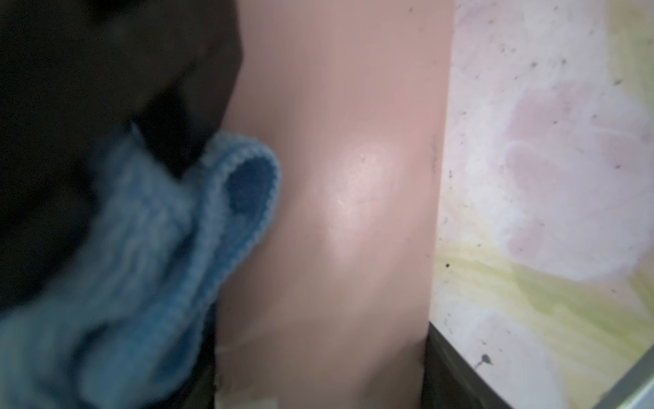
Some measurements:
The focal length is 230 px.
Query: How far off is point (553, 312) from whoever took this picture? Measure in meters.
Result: 0.10
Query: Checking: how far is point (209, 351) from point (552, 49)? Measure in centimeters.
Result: 17
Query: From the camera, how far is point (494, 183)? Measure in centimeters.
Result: 10
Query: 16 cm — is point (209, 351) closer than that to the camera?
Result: Yes
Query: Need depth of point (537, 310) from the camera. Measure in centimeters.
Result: 10
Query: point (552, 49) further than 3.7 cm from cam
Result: Yes
